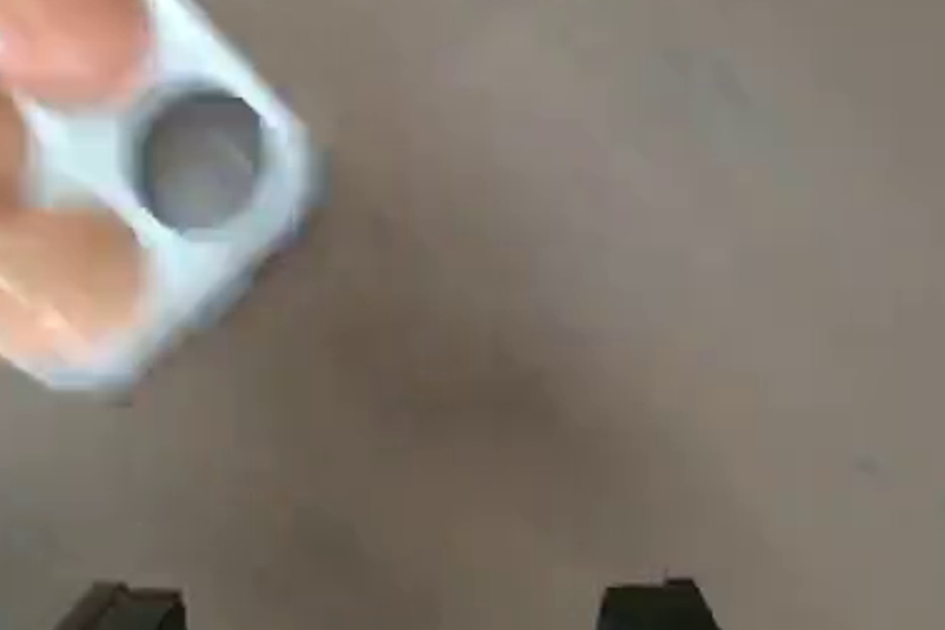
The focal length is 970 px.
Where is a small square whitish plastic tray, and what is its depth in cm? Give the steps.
Location: (88, 151)
Edge pixels: (34, 149), (311, 146)
Apparent size = sqrt((311 - 34)**2 + (149 - 146)**2) = 277 px
True size ~ 7.5 cm
Depth = focal length * true size / apparent size = 970 * 7.5 / 277 = 26.3 cm
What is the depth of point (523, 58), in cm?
27.8
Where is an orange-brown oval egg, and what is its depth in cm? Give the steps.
Location: (56, 288)
Edge pixels: (55, 208), (55, 361)
Apparent size = 361 - 208 = 153 px
True size ~ 4.1 cm
Depth = focal length * true size / apparent size = 970 * 4.1 / 153 = 26.0 cm
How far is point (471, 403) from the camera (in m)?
0.29
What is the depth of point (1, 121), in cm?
24.8
